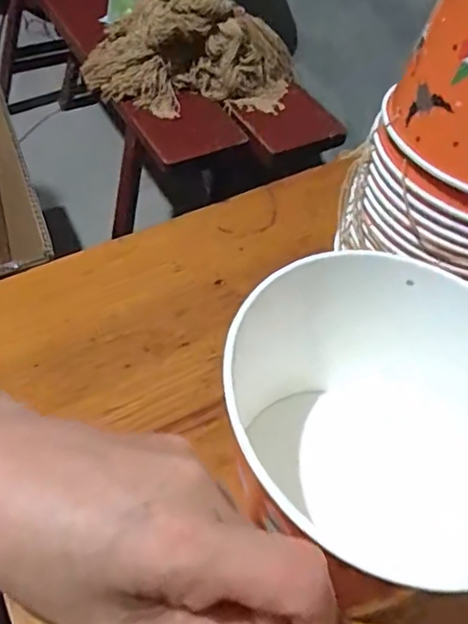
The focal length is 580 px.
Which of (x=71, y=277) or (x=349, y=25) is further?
(x=349, y=25)

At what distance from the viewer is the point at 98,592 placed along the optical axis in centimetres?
20.0

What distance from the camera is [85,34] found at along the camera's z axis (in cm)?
148.4

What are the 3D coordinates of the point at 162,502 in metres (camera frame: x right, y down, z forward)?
(-0.023, 0.059, 0.198)

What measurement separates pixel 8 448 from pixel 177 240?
310 mm

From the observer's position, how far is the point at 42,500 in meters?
0.20

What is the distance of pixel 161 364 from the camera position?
17.14 inches

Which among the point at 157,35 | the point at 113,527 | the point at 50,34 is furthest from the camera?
the point at 50,34

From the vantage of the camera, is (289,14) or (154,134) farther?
(289,14)

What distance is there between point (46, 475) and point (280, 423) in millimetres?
233

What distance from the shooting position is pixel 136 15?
91.1 cm

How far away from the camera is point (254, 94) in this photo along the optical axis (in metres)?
0.98

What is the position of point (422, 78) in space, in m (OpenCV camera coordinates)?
(0.121, -0.149, 0.357)

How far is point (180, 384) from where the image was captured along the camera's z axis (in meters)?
0.43

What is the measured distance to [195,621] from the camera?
0.702 feet

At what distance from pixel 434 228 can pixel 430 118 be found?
7.6 centimetres

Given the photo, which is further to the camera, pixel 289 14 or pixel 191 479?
pixel 289 14

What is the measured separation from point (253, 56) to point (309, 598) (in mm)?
920

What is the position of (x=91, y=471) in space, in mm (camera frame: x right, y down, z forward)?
(-49, 52, 208)

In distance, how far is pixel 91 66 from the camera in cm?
93.8

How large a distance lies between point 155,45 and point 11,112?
970 millimetres

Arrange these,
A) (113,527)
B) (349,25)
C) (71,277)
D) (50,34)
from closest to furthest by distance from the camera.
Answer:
(113,527) → (71,277) → (349,25) → (50,34)

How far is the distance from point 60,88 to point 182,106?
2.801 feet
